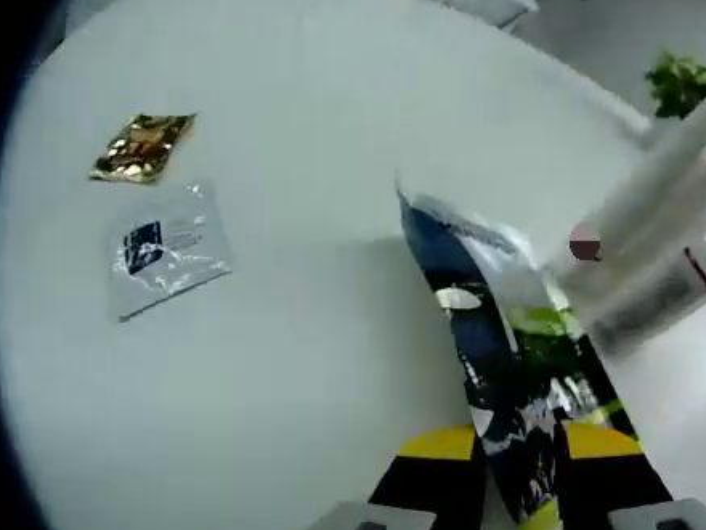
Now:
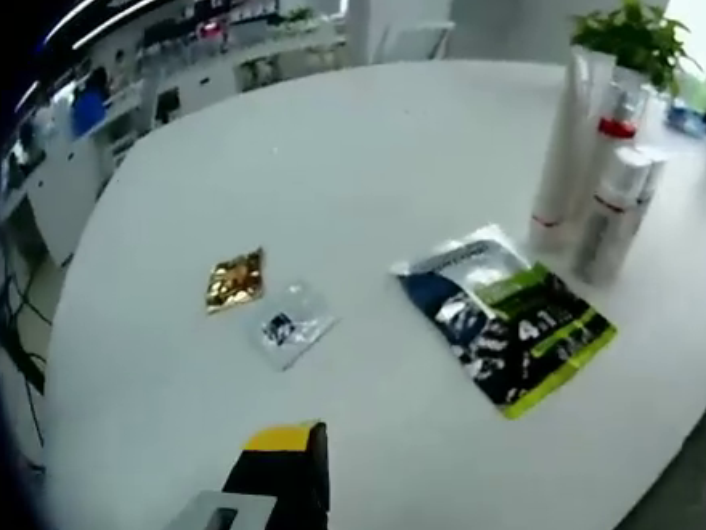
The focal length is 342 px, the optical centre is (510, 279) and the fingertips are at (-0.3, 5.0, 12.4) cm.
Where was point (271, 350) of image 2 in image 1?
[118, 280]
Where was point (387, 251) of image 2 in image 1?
[353, 194]
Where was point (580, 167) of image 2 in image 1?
[660, 210]
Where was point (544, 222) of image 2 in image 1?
[592, 253]
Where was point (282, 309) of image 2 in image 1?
[162, 217]
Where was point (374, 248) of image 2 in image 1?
[335, 186]
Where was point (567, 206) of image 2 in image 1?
[621, 246]
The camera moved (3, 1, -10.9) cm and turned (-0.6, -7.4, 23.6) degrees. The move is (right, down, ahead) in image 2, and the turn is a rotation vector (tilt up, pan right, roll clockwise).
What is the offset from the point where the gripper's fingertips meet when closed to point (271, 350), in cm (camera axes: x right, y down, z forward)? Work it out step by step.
Same point in image 1: (118, 280)
Lens distortion: too large to triangulate
Depth by eye: about 20.0 cm
Right of the camera: about -17.4 cm
Down from the camera: about 5.2 cm
From the fingertips = (right, down, depth) - fingertips = (-17.4, 5.2, 20.0) - (-0.3, 5.0, 12.4) = (-17.1, 0.2, 7.6) cm
Between the fingers? no
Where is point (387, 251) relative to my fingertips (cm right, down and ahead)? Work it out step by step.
Same point in image 1: (353, 194)
Lens distortion: too large to triangulate
Depth by eye: about 29.2 cm
Right of the camera: about -11.0 cm
Down from the camera: about -2.5 cm
From the fingertips = (right, down, depth) - fingertips = (-11.0, -2.5, 29.2) - (-0.3, 5.0, 12.4) = (-10.7, -7.5, 16.8) cm
Between the fingers? no
